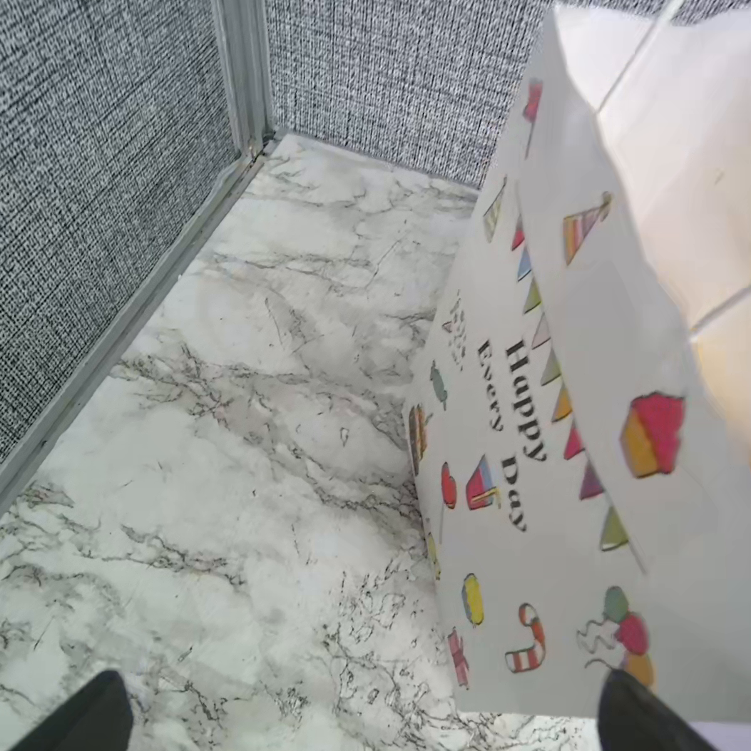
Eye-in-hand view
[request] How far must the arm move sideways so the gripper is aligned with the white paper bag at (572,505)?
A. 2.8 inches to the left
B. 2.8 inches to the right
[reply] B
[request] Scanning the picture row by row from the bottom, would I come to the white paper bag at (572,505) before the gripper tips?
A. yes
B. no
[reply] B
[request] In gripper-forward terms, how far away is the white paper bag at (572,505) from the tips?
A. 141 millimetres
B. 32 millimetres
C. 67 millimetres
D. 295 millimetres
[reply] C
